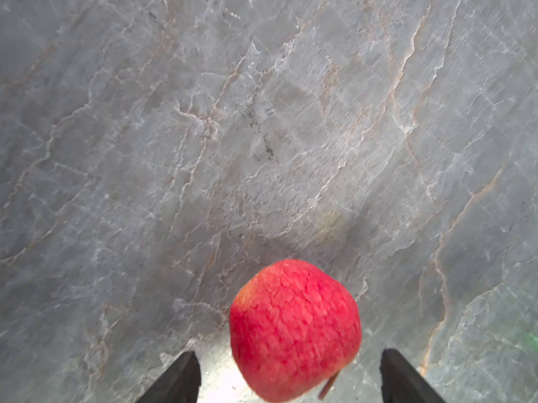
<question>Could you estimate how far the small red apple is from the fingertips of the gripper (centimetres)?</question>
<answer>2 cm.</answer>
